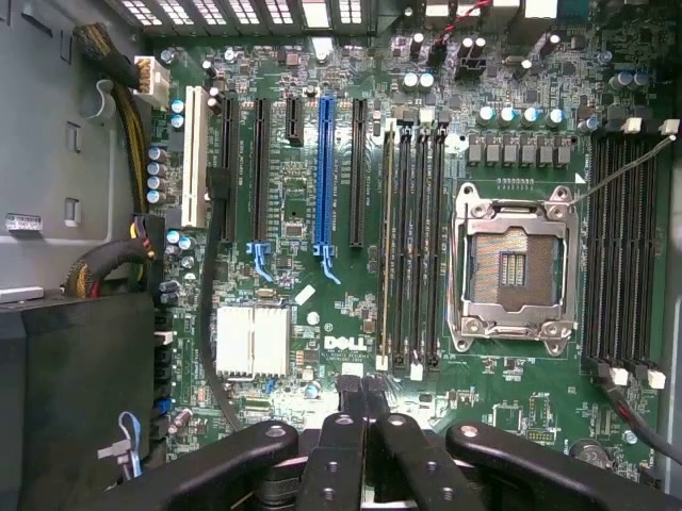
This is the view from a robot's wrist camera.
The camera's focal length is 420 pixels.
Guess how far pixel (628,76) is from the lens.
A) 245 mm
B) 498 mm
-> A) 245 mm
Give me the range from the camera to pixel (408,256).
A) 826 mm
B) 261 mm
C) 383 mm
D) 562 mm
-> B) 261 mm
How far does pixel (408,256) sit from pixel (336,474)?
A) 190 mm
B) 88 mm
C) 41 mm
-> A) 190 mm
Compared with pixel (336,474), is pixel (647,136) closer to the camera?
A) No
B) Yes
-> A) No
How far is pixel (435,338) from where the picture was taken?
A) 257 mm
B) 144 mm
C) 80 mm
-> A) 257 mm
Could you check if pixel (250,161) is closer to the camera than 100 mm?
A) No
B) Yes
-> A) No
